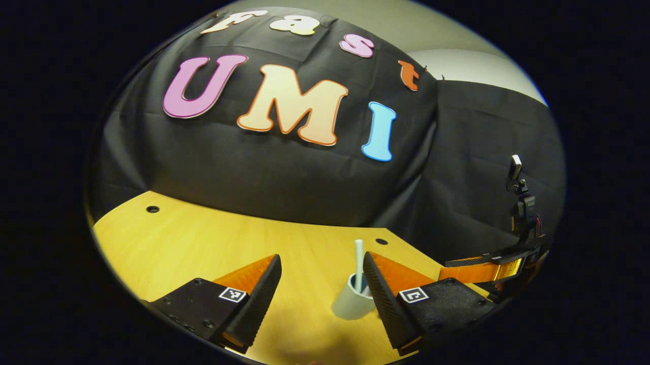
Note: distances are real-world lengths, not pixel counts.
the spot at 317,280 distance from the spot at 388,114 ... 0.742 meters
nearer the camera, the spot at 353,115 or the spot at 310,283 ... The spot at 310,283
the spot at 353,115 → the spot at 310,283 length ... 0.632 meters
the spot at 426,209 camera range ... 0.758 meters
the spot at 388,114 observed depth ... 0.615 meters
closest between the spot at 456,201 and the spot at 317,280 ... The spot at 317,280
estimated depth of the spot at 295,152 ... 0.524 meters
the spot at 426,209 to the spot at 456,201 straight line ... 0.192 meters
